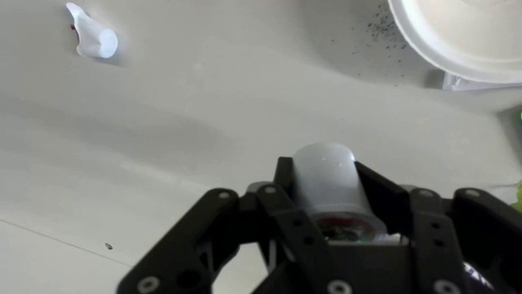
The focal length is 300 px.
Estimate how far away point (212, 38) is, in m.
0.27
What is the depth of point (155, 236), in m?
0.42
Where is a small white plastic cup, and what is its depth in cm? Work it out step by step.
Position in the image: (96, 39)
Endpoints: (76, 49), (96, 20)
Apparent size = √((96 − 76)² + (49 − 20)²) = 35 px
True size ≈ 3.4 cm
Distance = focal length × true size / apparent size = 300 × 3.4 / 35 = 29.1 cm
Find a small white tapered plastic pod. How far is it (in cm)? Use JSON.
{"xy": [326, 181], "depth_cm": 14.0}
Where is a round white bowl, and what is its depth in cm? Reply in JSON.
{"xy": [434, 53], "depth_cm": 18.2}
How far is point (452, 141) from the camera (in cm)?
26.1
